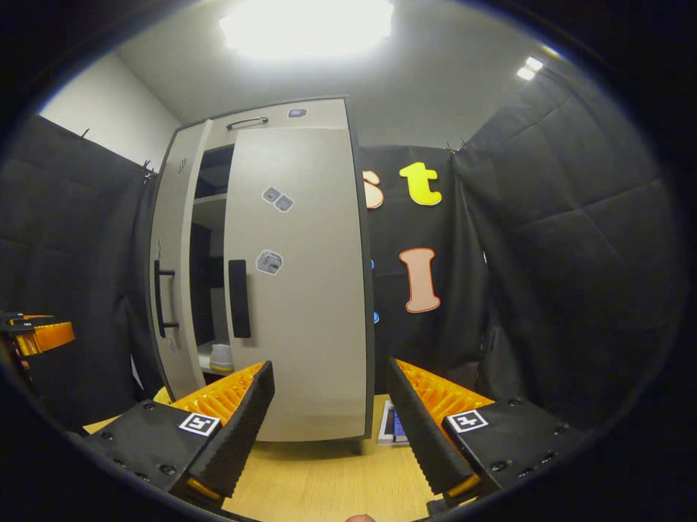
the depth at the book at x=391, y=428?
~51.6 cm
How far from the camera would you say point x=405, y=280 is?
~104.8 cm
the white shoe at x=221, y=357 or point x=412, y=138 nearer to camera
The white shoe at x=221, y=357
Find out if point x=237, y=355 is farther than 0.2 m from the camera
Yes
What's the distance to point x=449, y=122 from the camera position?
~115.3 cm
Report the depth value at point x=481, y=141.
~88.2 cm
